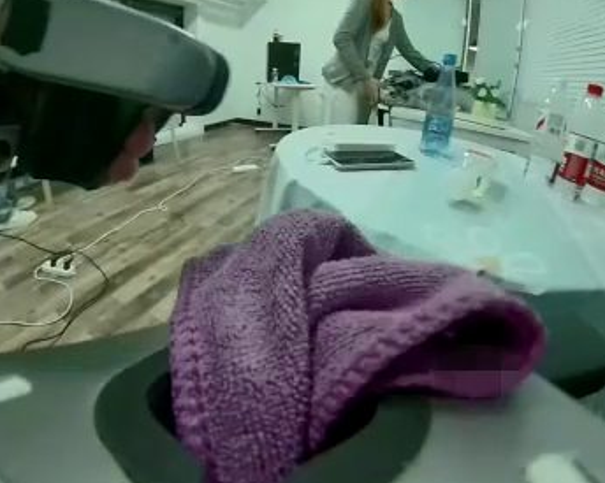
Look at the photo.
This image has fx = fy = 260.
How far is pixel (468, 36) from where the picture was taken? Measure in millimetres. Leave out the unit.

2330

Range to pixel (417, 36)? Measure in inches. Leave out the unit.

102.2

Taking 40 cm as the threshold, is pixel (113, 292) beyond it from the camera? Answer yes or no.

yes

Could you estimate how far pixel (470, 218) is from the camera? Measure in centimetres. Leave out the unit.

32.4

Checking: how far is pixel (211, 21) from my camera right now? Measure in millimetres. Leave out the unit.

2815

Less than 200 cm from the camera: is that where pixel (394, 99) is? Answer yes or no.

yes

